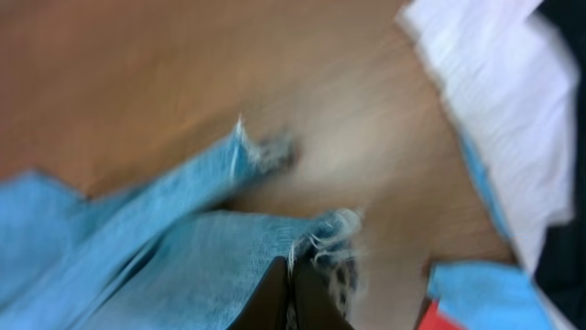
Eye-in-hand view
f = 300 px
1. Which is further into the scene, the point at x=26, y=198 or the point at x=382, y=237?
point at x=26, y=198
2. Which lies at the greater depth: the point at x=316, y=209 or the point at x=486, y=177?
point at x=316, y=209
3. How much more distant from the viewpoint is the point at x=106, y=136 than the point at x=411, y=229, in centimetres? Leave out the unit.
9.6
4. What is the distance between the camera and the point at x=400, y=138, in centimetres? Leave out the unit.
28.2
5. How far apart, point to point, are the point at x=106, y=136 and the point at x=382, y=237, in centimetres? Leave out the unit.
34.9
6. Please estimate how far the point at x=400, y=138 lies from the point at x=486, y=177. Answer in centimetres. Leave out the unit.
7.8
